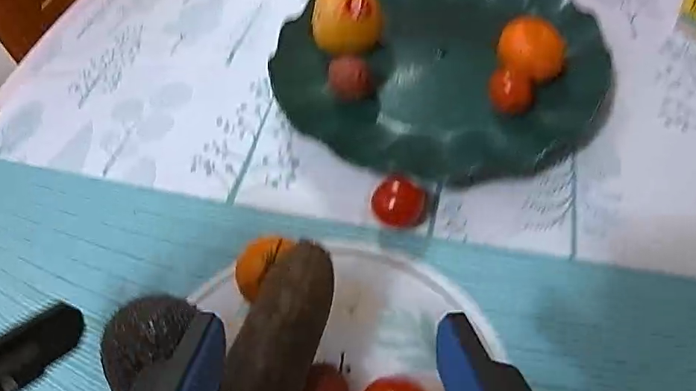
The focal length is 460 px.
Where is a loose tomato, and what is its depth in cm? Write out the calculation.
Location: (396, 203)
Endpoints: (388, 227), (412, 181)
Span in the image = √((412 - 388)² + (227 - 181)²) = 52 px
Real span ≈ 2.7 cm
Depth = focal length · real span / span in the image = 460 · 2.7 / 52 = 23.9 cm
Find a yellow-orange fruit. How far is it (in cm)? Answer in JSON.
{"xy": [345, 16], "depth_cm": 29.5}
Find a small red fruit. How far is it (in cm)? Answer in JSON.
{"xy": [509, 90], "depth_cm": 25.6}
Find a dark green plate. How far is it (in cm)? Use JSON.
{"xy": [447, 144], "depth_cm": 26.5}
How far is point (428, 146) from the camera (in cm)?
26.6
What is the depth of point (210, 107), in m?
0.34
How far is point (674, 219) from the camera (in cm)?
21.0
